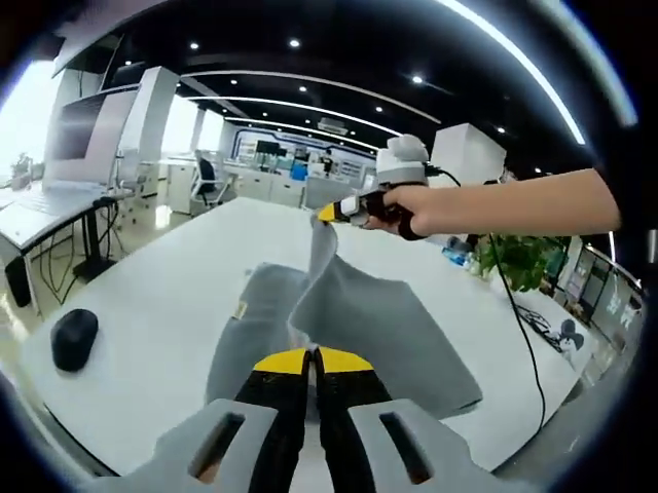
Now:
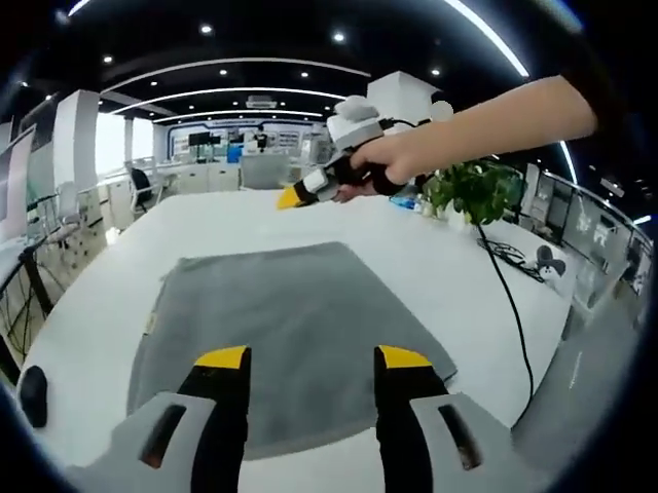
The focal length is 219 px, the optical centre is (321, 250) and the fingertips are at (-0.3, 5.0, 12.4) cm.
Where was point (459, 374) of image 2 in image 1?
[483, 401]
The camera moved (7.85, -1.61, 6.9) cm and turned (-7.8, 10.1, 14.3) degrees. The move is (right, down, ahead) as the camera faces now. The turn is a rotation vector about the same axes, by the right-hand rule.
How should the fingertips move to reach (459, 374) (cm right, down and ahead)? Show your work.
Same point in image 1: (483, 401)
Lens distortion: too large to triangulate
Depth by eye ≈ 19.5 cm
Right of the camera ≈ 16.9 cm
Down from the camera ≈ 15.2 cm
Offset = (right, down, depth) − fingertips = (16.9, 15.2, 19.5) − (-0.3, 5.0, 12.4) = (17.2, 10.2, 7.1) cm
Is that point where the fingertips would close? no
